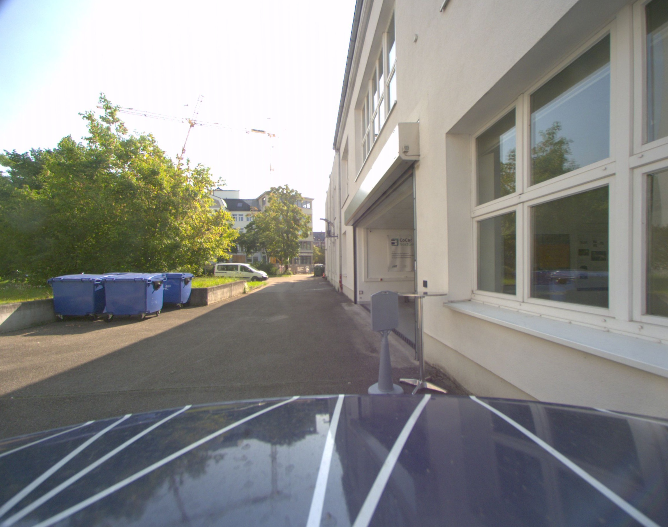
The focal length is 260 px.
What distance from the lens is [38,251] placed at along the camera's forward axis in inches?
412

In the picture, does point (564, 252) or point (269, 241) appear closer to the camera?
point (564, 252)

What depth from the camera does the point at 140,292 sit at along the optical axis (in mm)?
7421

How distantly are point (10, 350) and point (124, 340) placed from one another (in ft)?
6.22

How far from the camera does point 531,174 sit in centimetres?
221

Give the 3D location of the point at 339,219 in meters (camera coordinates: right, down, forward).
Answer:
(0.39, -2.52, 14.59)

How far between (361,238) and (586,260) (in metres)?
6.98

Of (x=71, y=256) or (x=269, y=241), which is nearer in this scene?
(x=71, y=256)

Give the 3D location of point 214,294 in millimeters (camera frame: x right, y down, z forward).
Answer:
(-5022, 1335, 10980)

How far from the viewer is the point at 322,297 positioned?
13599 millimetres

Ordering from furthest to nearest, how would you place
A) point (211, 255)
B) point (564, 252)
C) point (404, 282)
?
point (211, 255)
point (404, 282)
point (564, 252)

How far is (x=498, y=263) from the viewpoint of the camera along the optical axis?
10.3 feet

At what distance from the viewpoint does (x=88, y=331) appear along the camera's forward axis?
7.05 metres

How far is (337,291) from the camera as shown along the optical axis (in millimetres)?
16151

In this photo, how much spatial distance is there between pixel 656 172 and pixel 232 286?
553 inches

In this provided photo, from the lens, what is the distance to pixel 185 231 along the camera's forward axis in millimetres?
13971

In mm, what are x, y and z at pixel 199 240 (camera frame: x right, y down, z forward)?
(-6977, -1194, 13624)

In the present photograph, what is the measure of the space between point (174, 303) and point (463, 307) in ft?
31.3

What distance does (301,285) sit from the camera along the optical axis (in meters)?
21.7

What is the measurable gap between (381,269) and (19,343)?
10.1 m

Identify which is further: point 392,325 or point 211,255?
point 211,255

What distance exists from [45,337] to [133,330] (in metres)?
1.71

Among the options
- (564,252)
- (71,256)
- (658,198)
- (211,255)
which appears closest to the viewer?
(658,198)
